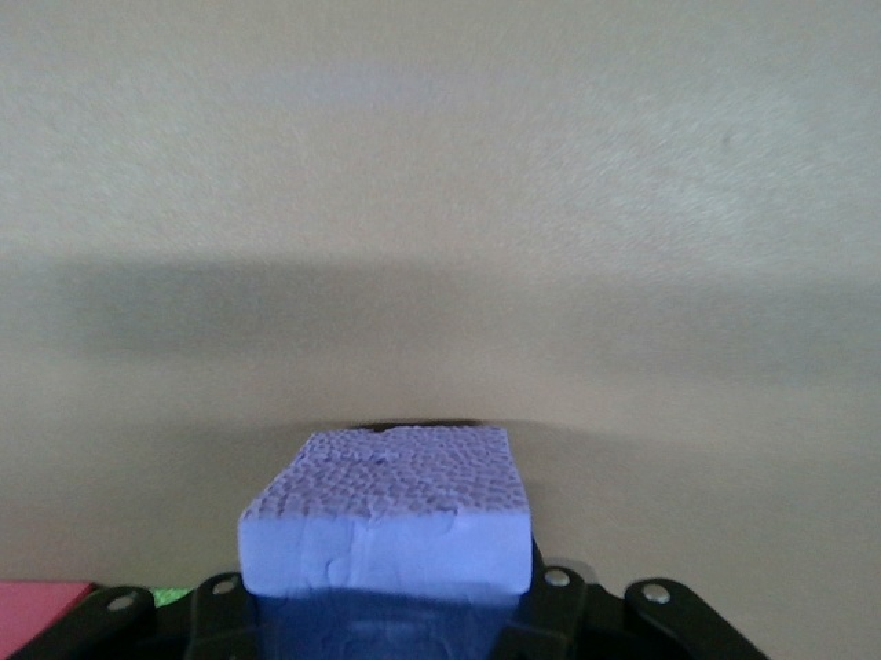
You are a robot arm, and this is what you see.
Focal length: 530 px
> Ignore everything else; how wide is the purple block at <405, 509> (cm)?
5.5 centimetres, roughly.
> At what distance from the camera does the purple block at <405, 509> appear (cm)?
The purple block at <405, 509> sits about 10.2 centimetres away.
